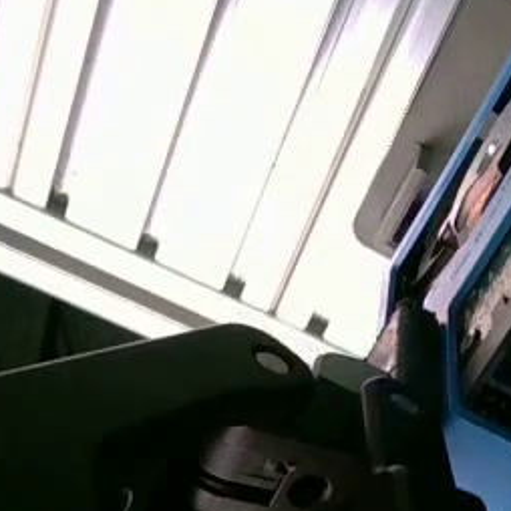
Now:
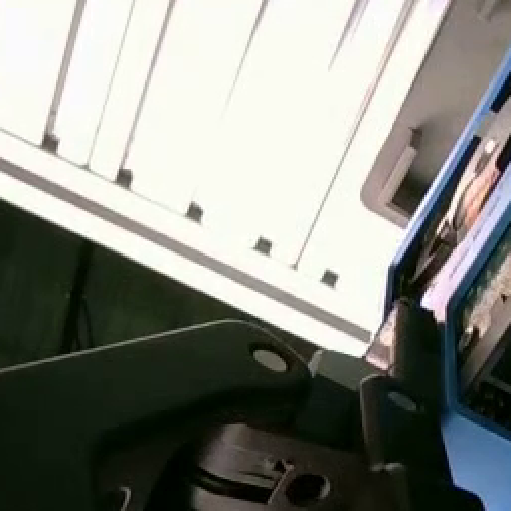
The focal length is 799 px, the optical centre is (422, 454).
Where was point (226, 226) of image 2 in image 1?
[186, 264]
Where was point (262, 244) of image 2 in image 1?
[232, 285]
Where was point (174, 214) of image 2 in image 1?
[120, 250]
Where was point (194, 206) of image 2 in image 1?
[146, 238]
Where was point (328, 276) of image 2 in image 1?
[315, 323]
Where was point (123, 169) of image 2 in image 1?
[56, 195]
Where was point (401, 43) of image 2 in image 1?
[404, 34]
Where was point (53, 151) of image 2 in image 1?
out of view
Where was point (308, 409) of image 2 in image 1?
on the gripper
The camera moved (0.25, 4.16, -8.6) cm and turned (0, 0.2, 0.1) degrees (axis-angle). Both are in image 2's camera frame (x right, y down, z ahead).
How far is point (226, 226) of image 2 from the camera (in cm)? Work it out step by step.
Match in image 1: (186, 264)
Lens distortion: small
Corrected for the turn = (186, 264) rotated by (0, -0.2, -0.1) degrees = (183, 264)
Parallax in x = 183 - 226 = -43 px
Pixels from centre = 183 - 422 = -239 px
Depth = (focal length * move right - pixels from centre * move ahead) / parallax = (799 * 0.25 - (-239) * (-8.6)) / (-43) = (199.75 - 2055.4) / (-43) = -1855.65 / (-43) = 43.2 cm
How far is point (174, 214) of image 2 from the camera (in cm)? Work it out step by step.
Match in image 1: (120, 250)
Lens distortion: small
Corrected for the turn = (120, 250) rotated by (0, -0.2, -0.1) degrees = (116, 250)
Parallax in x = 116 - 174 = -58 px
Pixels from centre = 116 - 422 = -306 px
Depth = (focal length * move right - pixels from centre * move ahead) / parallax = (799 * 0.25 - (-306) * (-8.6)) / (-58) = (199.75 - 2631.6) / (-58) = -2431.85 / (-58) = 41.9 cm
